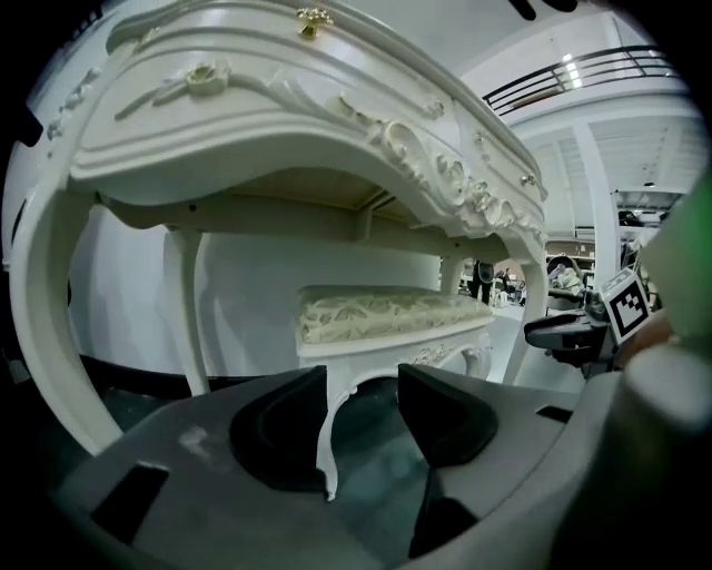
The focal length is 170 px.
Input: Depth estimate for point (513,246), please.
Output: 25.2cm, roughly.
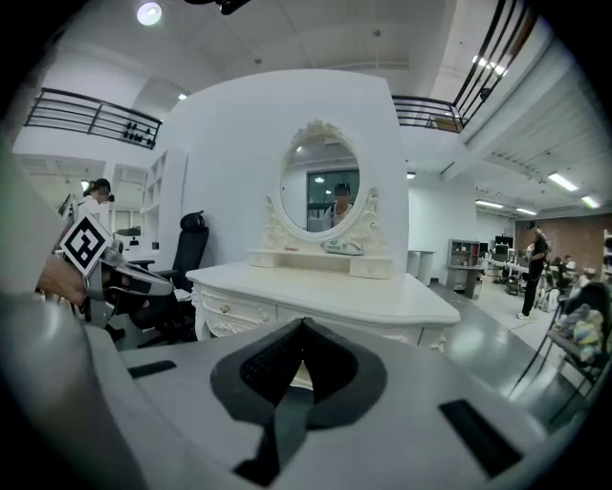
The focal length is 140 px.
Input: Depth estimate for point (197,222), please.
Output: 98.8cm, roughly.
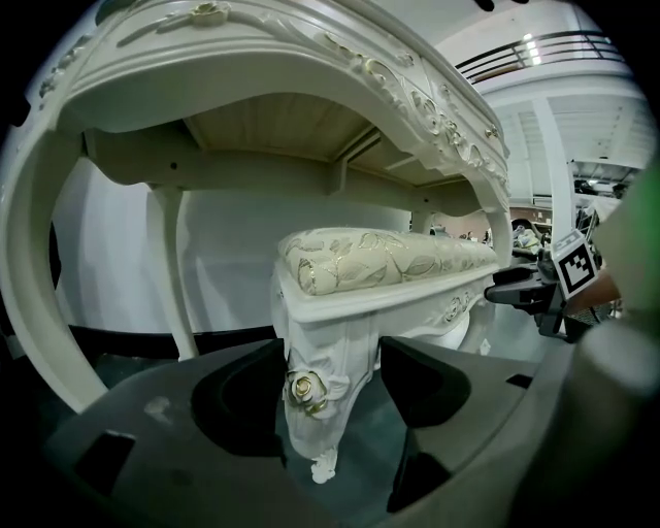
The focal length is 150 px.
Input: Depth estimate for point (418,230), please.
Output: 63.1cm, roughly.
